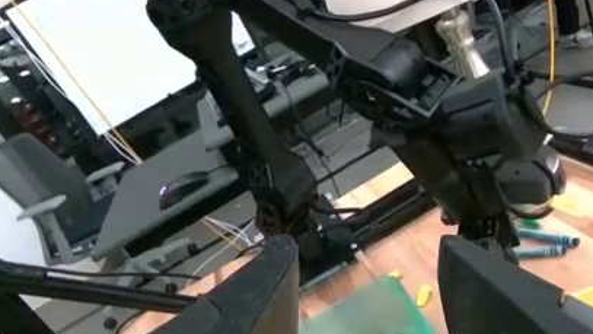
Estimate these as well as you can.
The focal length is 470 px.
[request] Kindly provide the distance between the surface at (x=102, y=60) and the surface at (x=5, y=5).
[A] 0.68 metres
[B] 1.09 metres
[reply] A
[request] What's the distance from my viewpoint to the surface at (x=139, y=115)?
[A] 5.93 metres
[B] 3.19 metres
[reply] B
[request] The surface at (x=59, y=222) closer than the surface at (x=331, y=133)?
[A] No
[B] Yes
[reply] B
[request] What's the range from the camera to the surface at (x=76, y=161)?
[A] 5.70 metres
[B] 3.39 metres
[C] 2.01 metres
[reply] B
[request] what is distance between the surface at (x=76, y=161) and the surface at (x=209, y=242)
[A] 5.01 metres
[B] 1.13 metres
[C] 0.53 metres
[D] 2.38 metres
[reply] B
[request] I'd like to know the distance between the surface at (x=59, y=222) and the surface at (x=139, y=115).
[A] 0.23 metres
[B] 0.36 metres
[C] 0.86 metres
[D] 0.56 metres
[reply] C
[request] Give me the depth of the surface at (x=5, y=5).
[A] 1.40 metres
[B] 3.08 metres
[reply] B
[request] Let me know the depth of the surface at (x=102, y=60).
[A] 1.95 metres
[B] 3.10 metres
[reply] B
